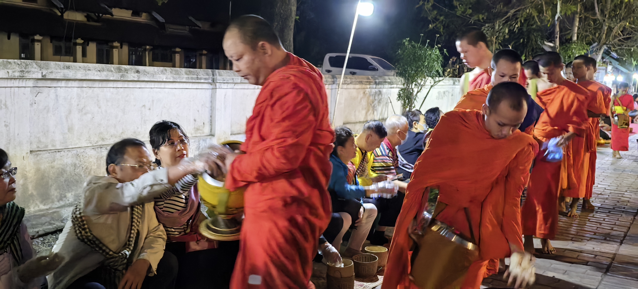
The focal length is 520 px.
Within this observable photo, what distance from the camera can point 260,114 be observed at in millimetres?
2260

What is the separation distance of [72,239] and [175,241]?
2.30ft

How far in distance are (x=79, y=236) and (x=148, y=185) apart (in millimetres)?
653

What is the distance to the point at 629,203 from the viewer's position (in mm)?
7305

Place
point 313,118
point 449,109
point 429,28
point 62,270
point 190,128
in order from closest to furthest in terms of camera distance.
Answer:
point 313,118 → point 62,270 → point 190,128 → point 449,109 → point 429,28

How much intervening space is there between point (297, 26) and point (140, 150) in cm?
1921

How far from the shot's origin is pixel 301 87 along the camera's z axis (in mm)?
2254

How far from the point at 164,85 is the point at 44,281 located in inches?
119

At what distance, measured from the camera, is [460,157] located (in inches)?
117

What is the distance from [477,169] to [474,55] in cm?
197

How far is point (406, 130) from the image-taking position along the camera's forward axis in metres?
5.54

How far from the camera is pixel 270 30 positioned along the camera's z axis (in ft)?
7.88

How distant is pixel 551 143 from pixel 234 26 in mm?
3762

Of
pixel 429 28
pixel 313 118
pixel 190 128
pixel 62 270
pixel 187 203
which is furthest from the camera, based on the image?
pixel 429 28

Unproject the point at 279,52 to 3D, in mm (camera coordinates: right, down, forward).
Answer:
(-182, -429, 2420)

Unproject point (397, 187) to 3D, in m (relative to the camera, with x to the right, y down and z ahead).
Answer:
(0.56, 0.30, 3.69)

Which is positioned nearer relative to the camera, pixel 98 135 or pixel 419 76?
pixel 98 135

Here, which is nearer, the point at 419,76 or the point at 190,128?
the point at 190,128

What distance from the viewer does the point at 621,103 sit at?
14367 millimetres

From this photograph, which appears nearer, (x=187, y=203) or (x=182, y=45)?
(x=187, y=203)

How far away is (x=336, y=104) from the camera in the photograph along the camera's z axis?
26.1 ft

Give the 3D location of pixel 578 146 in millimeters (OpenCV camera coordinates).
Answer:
(3210, 21, 6441)

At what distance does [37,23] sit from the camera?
981cm
